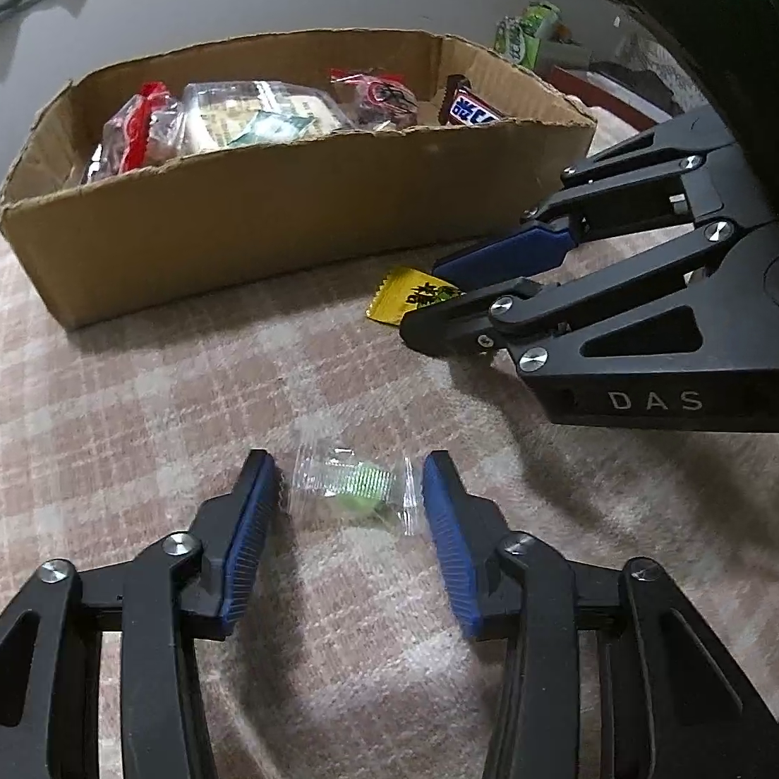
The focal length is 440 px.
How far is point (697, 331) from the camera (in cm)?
6.2
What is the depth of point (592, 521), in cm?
11.5
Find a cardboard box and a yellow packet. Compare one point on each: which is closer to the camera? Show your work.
Cardboard box: at (140, 238), depth ≈ 13.3 cm
Yellow packet: at (406, 290), depth ≈ 16.5 cm
Comparison: 13.3 < 16.5
Answer: cardboard box
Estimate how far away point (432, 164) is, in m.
0.148
